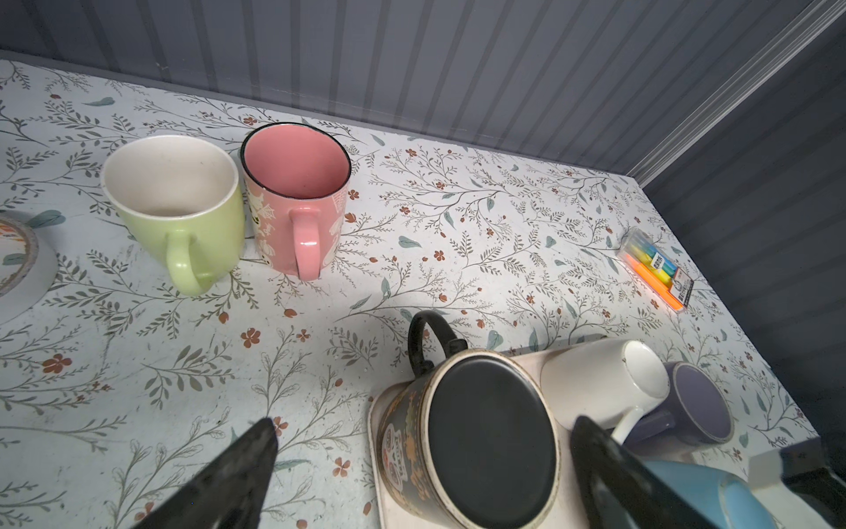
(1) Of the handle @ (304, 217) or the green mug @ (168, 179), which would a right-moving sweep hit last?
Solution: the handle
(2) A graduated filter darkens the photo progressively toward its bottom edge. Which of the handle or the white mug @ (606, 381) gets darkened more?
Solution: the white mug
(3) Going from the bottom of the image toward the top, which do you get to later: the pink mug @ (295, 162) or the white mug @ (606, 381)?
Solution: the pink mug
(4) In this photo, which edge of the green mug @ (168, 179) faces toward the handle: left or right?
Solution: right
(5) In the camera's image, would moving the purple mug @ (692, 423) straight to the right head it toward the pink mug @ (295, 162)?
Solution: no
